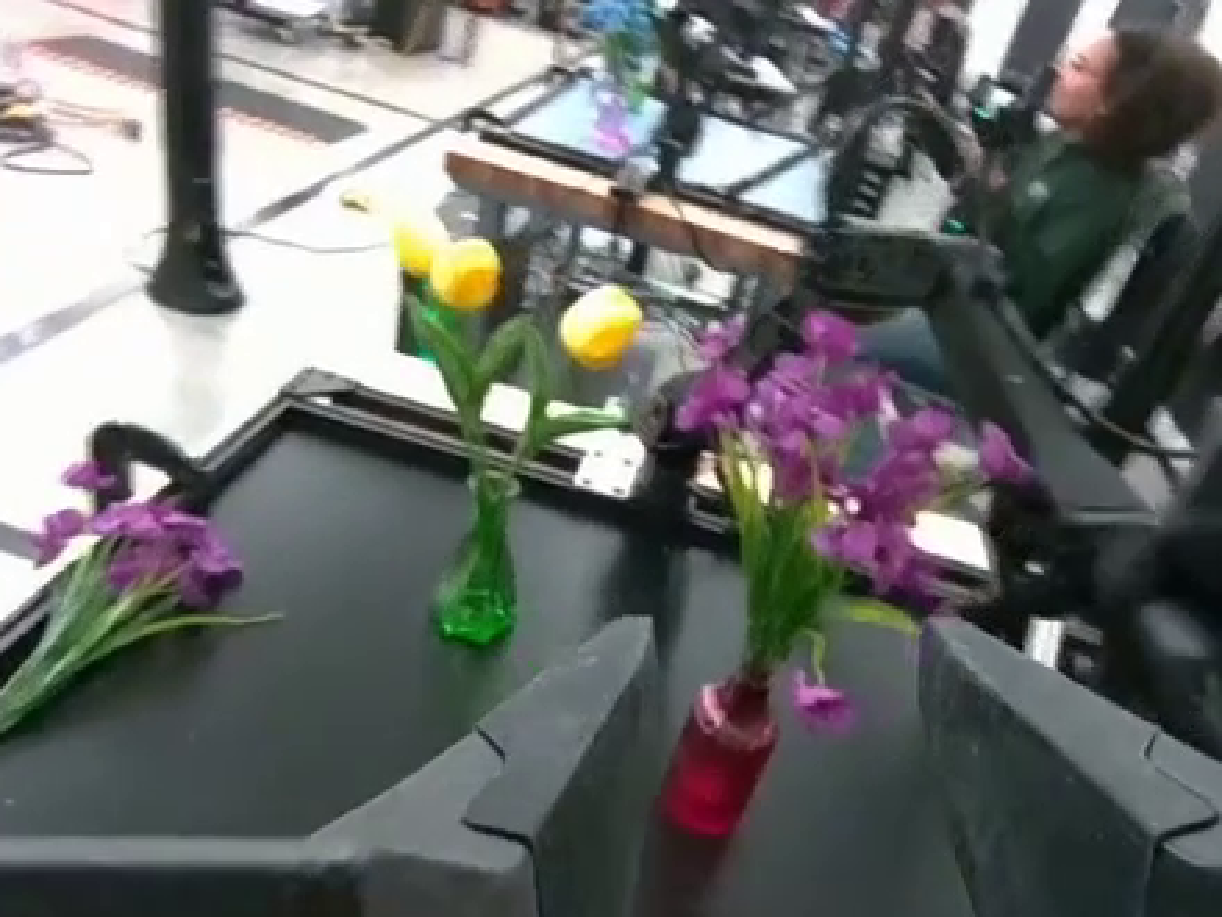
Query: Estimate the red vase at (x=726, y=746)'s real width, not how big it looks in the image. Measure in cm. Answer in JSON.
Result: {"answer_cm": 5.5}
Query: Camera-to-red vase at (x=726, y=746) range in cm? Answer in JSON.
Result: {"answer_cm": 56.5}
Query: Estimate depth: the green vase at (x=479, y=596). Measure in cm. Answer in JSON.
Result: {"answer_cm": 68.7}
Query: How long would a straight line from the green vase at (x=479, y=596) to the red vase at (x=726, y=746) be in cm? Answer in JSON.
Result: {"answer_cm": 23.9}
